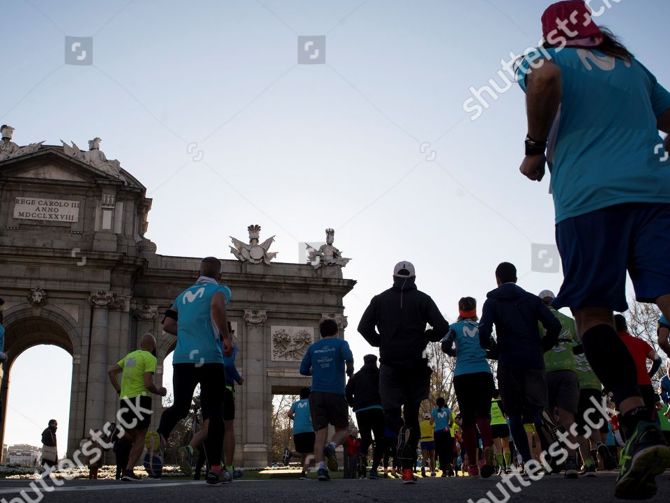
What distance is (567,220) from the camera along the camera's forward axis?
10.7 ft

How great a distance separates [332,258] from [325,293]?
77.8 inches

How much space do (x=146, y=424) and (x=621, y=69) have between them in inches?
340

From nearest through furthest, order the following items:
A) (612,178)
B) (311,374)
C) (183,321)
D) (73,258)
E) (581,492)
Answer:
(612,178) < (581,492) < (183,321) < (311,374) < (73,258)

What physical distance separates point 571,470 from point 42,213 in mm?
28162

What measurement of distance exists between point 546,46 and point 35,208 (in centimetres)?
3050

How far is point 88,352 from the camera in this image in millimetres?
29067

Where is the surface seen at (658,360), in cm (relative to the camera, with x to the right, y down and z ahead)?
(487, 164, 1085)

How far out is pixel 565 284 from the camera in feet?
10.6

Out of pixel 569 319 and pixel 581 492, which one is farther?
pixel 569 319

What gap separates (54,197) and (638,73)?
3082 cm

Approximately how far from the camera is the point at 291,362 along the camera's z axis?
32424 millimetres

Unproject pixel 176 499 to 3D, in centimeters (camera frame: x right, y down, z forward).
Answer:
(-88, 137, 387)

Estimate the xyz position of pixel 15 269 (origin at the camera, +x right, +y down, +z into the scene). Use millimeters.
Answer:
(-13363, 763, 29267)

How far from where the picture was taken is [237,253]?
34333 mm

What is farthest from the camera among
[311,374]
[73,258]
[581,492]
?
[73,258]

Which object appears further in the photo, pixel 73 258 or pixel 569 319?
pixel 73 258

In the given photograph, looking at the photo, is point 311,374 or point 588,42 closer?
point 588,42

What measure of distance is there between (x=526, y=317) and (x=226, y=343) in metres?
3.13

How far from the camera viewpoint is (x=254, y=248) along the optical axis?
113 ft

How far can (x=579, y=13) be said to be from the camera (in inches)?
140

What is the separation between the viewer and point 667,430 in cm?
1399

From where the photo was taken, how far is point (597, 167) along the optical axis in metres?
3.23
